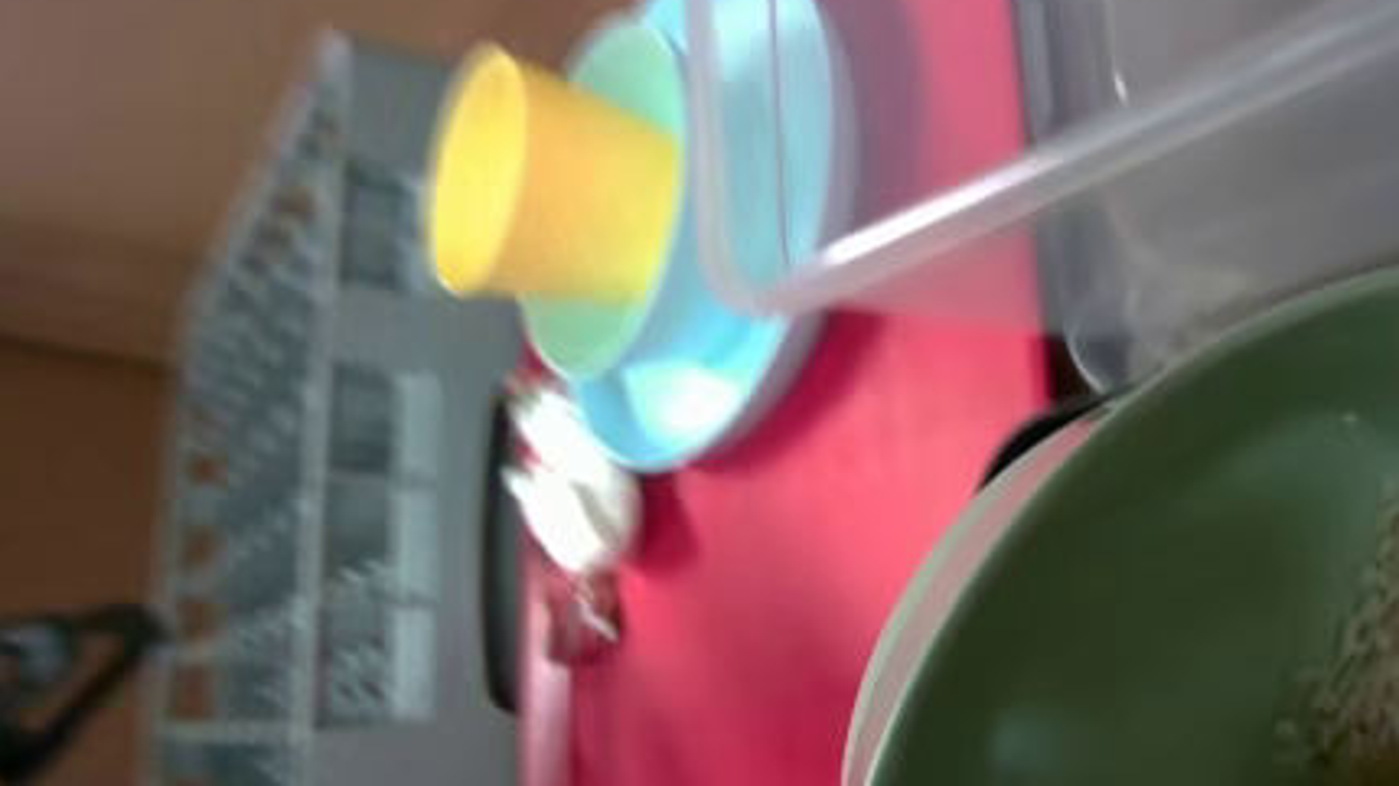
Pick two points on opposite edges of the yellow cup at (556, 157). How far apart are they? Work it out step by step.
True size ≈ 6.5 cm
Edge pixels: (547, 295), (562, 83)
Size in pixels = sqrt((562 - 547)^2 + (295 - 83)^2) = 213 px
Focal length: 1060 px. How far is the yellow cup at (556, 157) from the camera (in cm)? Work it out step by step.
Depth = focal length * true size / size in pixels = 1060 * 6.5 / 213 = 32.3 cm
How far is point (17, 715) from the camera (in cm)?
35.9
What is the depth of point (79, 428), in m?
0.870
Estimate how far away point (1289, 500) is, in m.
0.121
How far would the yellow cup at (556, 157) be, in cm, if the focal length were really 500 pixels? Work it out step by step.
Depth = focal length * true size / size in pixels = 500 * 6.5 / 213 = 15.3 cm
